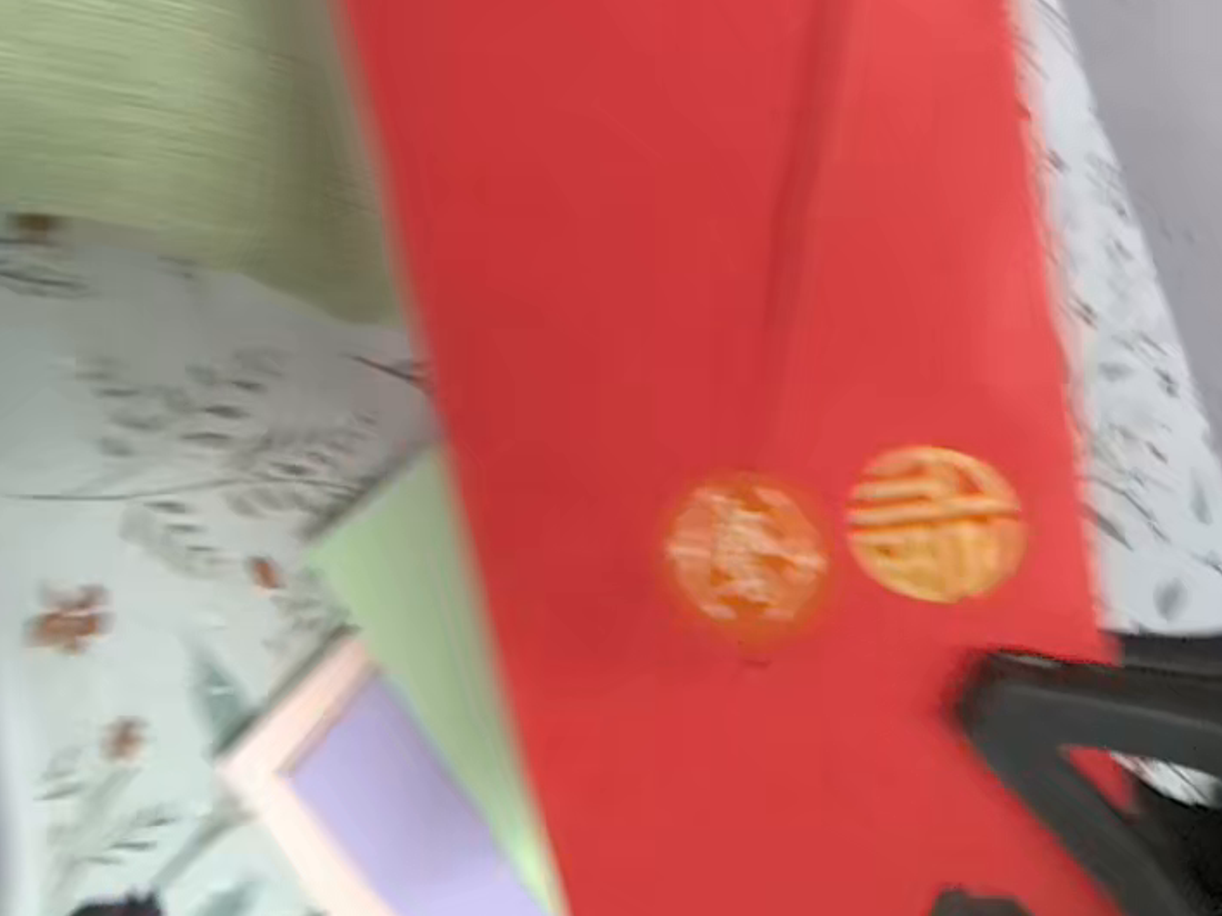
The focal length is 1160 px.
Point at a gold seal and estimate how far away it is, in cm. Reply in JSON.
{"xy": [937, 519], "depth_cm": 17.7}
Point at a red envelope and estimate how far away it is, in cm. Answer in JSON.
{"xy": [683, 66], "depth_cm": 17.7}
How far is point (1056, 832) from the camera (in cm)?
18.2
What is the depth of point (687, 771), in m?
0.197
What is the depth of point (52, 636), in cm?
26.2
